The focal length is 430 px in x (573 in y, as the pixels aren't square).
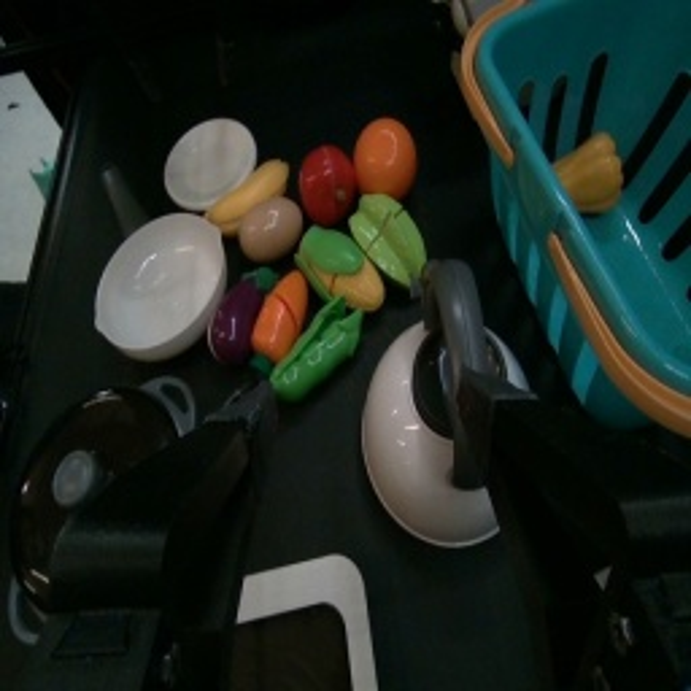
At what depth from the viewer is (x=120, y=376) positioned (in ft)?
1.186

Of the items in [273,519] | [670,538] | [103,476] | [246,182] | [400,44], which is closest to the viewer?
[670,538]

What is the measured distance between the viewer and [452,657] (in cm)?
25.5

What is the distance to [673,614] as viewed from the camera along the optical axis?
0.067 m

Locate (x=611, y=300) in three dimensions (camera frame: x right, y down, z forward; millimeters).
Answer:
(130, -17, 205)

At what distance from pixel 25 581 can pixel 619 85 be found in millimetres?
494

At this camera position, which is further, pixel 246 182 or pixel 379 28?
pixel 379 28

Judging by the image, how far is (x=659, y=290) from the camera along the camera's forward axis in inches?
13.30

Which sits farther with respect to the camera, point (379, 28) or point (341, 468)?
point (379, 28)

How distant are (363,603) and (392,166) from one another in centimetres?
25.9

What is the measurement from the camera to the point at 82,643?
0.221 ft

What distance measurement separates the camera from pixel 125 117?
510 millimetres

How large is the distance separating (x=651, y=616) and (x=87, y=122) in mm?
626

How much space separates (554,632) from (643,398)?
133 mm

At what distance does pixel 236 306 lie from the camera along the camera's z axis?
342 millimetres

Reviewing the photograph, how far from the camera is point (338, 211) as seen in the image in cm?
37.0

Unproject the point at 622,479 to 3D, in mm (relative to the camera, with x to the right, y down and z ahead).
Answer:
(52, 18, 78)

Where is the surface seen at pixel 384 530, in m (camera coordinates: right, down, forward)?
(0.027, 0.094, 0.289)

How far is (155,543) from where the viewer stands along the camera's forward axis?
71mm

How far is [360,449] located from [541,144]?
24.9cm

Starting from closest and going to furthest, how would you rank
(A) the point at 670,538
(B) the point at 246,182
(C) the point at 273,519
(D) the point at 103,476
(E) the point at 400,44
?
(A) the point at 670,538
(D) the point at 103,476
(C) the point at 273,519
(B) the point at 246,182
(E) the point at 400,44

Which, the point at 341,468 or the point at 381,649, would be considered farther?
the point at 341,468

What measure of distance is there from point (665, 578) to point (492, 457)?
5.5 centimetres
